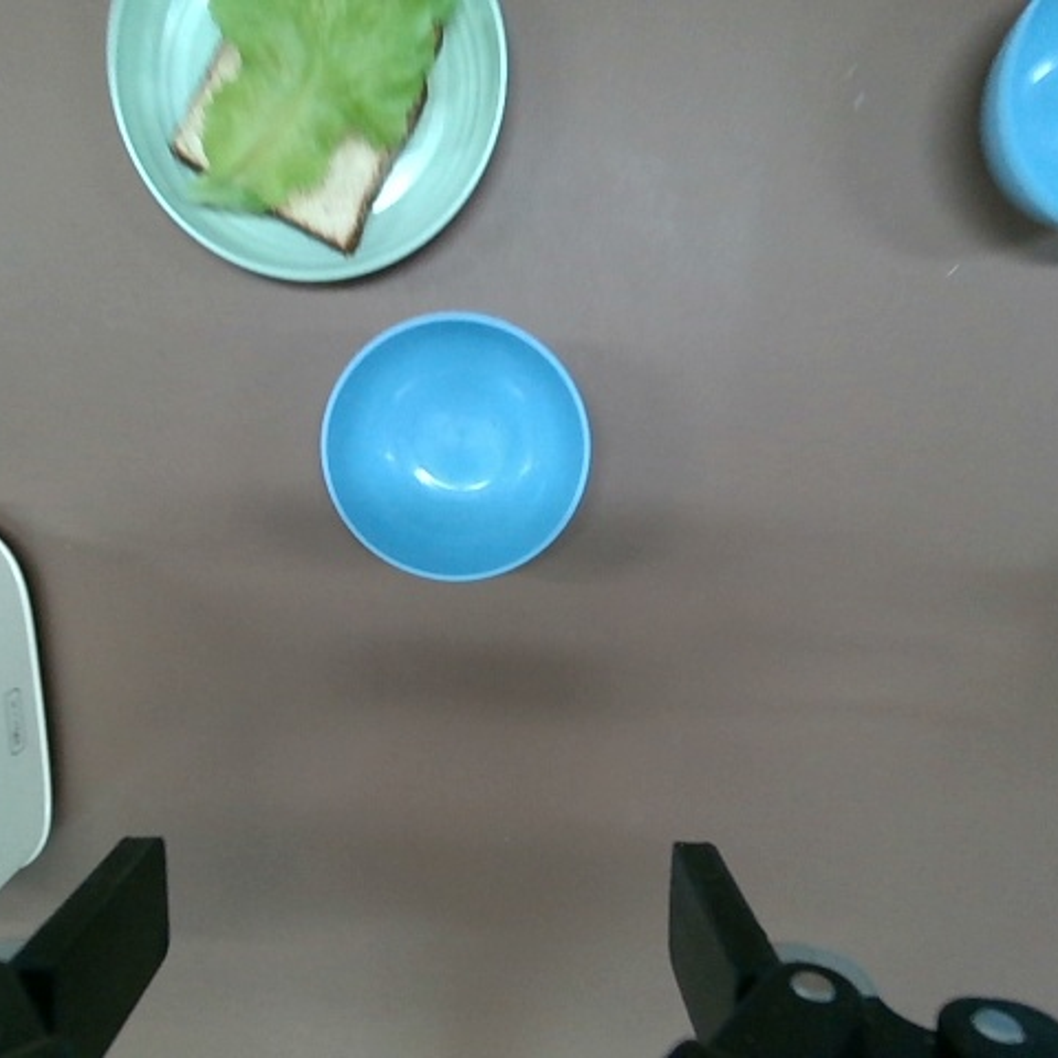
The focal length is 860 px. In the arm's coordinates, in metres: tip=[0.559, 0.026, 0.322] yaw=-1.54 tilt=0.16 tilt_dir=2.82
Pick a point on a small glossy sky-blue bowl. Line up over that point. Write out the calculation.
Small glossy sky-blue bowl: at (455, 444)
Spot straight below the gripper: (489, 515)
Error right in the image: about -0.019 m
Error up in the image: about 0.038 m
Image right, in the arm's axes = (cos(yaw), sin(yaw)) = (cos(-1.54), sin(-1.54)) = (0.031, -1.000)
Image up, in the arm's axes = (-sin(yaw), cos(yaw)) = (1.000, 0.031)
Move = error right * image right + error up * image up = -0.019 * (0.031, -1.000) + 0.038 * (1.000, 0.031) = (0.037, 0.020) m
New position = tip + move = (0.559, 0.026) + (0.037, 0.020) = (0.596, 0.046) m
Distance to move = sqrt(0.037^2 + 0.020^2) = 0.042 m
Lined up already (within 0.02 m)? 0.042 >= 0.02, so no
